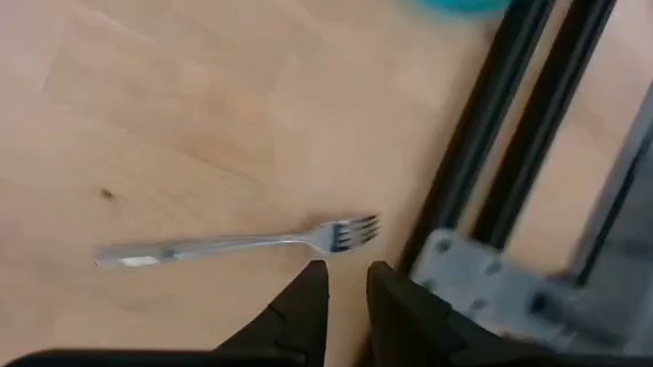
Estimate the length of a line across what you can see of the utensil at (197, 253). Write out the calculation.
Physical span ≈ 16.9 cm
Opposite edges: (99, 265), (376, 232)
Span in pixels = sqrt((376 - 99)^2 + (265 - 232)^2) = 279 px
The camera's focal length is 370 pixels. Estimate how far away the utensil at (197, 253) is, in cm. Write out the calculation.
Depth = focal length * physical span / span in pixels = 370 * 16.9 / 279 = 22.4 cm
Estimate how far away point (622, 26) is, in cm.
30.3
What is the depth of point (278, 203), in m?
0.228
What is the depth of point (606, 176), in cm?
33.8
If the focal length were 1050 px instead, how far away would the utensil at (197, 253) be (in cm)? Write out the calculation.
Depth = focal length * physical span / span in pixels = 1050 * 16.9 / 279 = 63.6 cm
